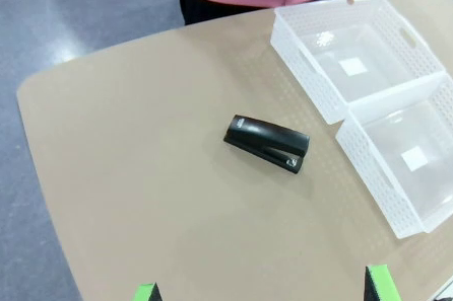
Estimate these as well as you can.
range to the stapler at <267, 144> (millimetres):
500
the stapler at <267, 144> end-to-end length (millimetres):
110
